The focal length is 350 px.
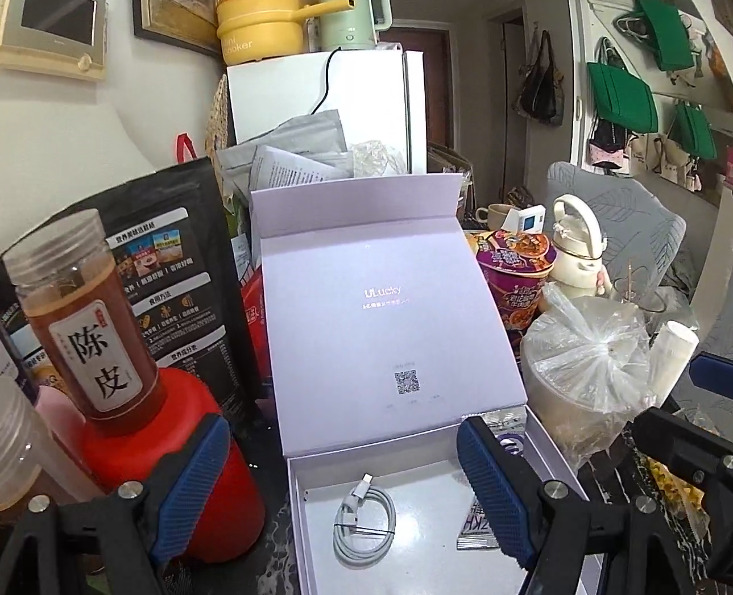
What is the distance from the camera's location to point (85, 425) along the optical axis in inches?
6.21

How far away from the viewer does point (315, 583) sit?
19.8cm

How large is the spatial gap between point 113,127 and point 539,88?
218.5 cm

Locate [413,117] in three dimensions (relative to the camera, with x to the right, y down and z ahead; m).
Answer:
(0.134, -0.488, 0.850)

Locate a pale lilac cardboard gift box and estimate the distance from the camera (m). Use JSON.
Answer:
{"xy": [398, 592], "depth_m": 0.196}

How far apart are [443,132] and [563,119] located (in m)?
2.127

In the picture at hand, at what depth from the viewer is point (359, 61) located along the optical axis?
74.8 cm

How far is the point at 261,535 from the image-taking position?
239mm

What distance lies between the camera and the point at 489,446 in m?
0.090

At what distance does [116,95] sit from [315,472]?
59.7 centimetres

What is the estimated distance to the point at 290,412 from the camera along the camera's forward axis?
0.881 feet

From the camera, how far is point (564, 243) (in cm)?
43.3

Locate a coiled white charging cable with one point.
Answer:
(362, 517)

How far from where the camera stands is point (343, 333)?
30.8 centimetres

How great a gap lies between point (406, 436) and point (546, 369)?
0.142 meters

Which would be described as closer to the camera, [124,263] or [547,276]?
[124,263]

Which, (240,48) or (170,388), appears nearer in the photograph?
(170,388)

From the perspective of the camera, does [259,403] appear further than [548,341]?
Yes

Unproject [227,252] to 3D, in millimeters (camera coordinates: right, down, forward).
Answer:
(-111, -38, 264)
